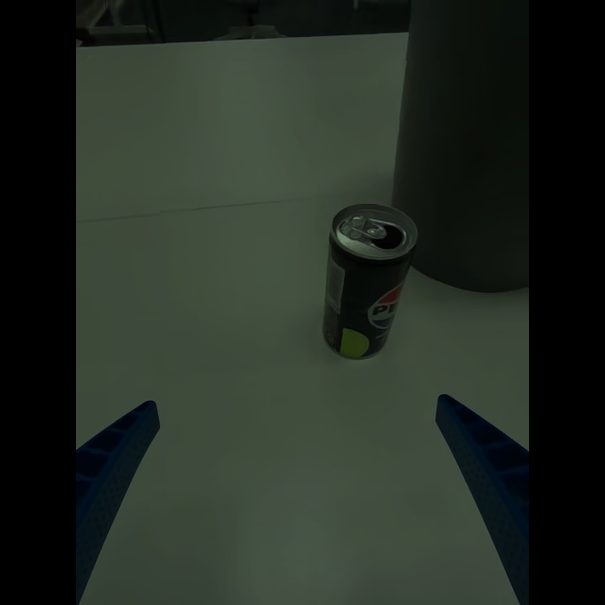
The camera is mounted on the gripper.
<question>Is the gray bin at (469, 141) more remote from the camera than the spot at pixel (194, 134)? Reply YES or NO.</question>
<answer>NO</answer>
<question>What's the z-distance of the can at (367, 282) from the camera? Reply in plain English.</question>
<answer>Relative to the camera, the can at (367, 282) sits at a depth of 0.222 m.</answer>
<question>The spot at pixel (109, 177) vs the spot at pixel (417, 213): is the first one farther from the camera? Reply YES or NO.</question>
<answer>YES</answer>
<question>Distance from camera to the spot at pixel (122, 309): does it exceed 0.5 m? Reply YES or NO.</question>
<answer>NO</answer>
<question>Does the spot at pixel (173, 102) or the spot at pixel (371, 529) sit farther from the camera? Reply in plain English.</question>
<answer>From the camera's viewpoint, the farther of the spot at pixel (173, 102) and the spot at pixel (371, 529) is the spot at pixel (173, 102).</answer>
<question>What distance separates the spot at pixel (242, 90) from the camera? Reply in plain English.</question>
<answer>In this image, the depth of the spot at pixel (242, 90) is roughly 0.614 m.</answer>
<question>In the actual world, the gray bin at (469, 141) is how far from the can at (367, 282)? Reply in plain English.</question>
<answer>The distance of the gray bin at (469, 141) from the can at (367, 282) is about 0.123 m.</answer>
